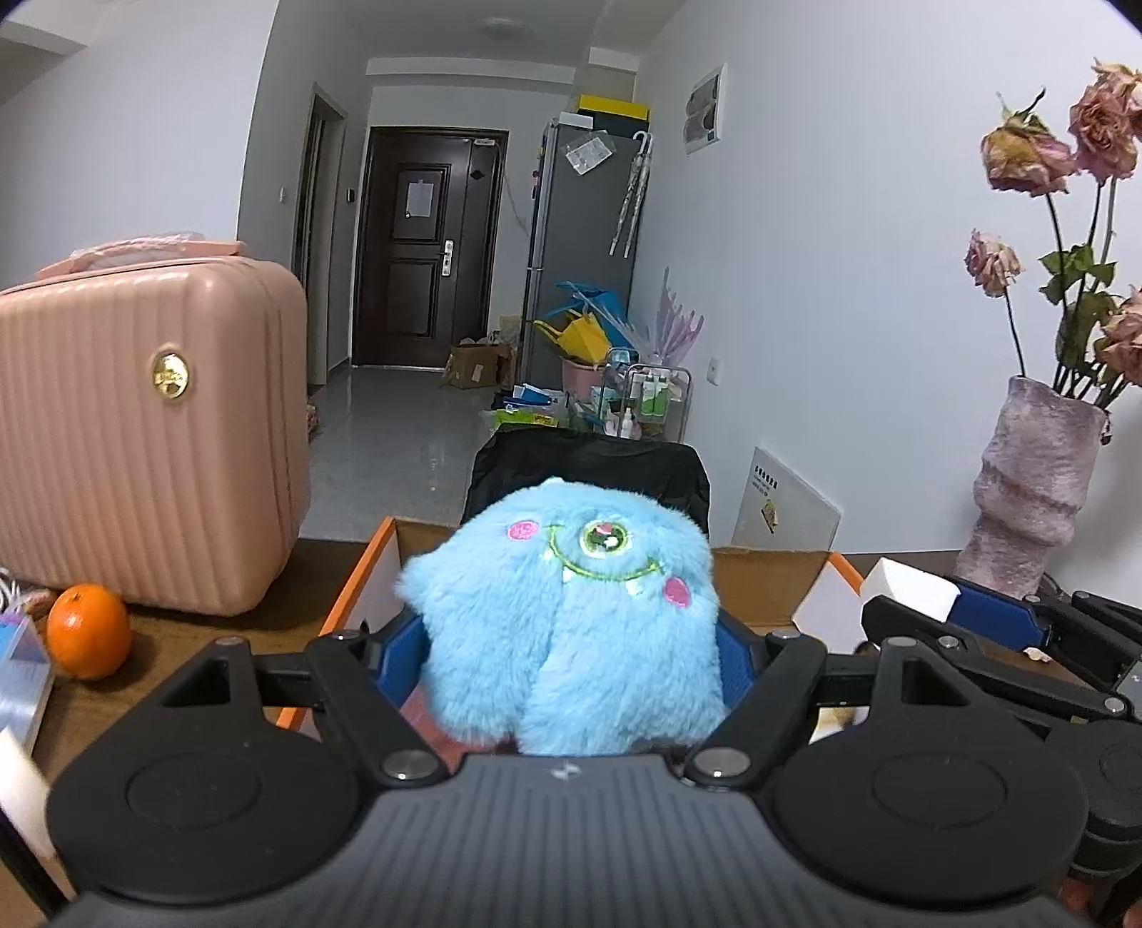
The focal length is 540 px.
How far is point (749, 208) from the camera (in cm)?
146.0
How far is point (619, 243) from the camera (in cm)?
265.8
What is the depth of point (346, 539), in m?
1.858
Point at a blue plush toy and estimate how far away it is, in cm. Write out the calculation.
Location: (569, 610)
Opposite edges: (429, 637), (716, 598)
Span in pixels = sqrt((716 - 429)^2 + (637 - 598)^2) = 290 px
Physical span ≈ 7.3 cm
Distance = focal length * physical span / span in pixels = 540 * 7.3 / 290 = 13.6 cm
